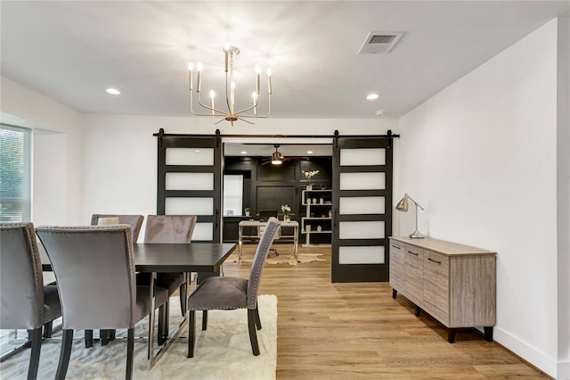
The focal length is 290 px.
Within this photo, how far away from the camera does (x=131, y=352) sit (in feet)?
6.34

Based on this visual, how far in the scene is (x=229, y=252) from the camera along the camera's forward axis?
264cm

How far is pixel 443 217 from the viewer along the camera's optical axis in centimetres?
342

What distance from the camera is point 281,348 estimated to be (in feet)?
8.18

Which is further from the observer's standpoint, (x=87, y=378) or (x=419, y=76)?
(x=419, y=76)

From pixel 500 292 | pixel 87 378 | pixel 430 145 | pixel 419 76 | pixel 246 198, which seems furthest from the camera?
pixel 246 198

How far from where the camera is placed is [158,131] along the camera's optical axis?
15.1ft

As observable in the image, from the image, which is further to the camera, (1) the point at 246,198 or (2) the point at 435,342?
(1) the point at 246,198

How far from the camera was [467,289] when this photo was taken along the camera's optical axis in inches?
102

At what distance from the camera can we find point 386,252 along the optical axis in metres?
4.62

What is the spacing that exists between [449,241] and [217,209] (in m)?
3.21

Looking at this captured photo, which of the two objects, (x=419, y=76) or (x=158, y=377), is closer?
(x=158, y=377)

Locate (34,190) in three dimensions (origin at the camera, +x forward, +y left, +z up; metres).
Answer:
(4.03, 3.45, -0.01)

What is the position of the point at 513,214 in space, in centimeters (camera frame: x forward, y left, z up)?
(243, -189, -20)

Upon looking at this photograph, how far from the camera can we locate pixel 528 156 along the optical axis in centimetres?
230

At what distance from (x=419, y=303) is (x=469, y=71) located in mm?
2417

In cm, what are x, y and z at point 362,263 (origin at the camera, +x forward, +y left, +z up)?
(464, -122, -116)

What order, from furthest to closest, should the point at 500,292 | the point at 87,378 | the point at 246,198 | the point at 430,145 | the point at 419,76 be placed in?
the point at 246,198
the point at 430,145
the point at 419,76
the point at 500,292
the point at 87,378

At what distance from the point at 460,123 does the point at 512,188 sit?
0.99 m

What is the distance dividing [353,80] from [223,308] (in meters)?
2.57

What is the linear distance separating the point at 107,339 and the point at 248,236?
19.1ft

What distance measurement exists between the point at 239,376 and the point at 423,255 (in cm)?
210

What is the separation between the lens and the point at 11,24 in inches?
83.7
